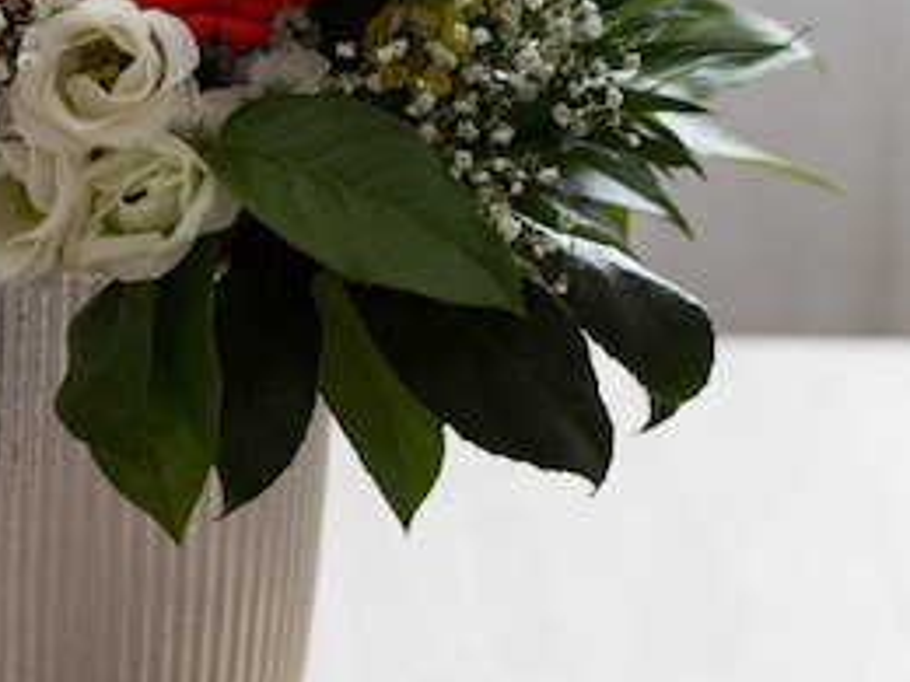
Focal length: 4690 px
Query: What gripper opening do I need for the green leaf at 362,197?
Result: 0.05 m
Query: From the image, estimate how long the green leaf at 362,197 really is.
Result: 0.09 m
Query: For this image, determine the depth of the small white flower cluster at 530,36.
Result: 1.38 m
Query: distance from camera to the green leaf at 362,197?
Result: 1.30 m
